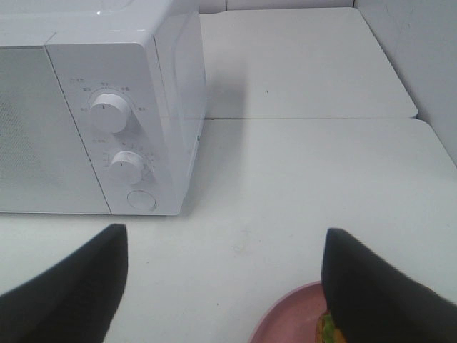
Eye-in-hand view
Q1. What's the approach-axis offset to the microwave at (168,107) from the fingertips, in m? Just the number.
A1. 0.294

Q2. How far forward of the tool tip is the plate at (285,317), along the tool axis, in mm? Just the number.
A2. 179

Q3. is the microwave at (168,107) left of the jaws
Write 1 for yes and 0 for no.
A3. 1

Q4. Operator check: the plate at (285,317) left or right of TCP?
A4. right

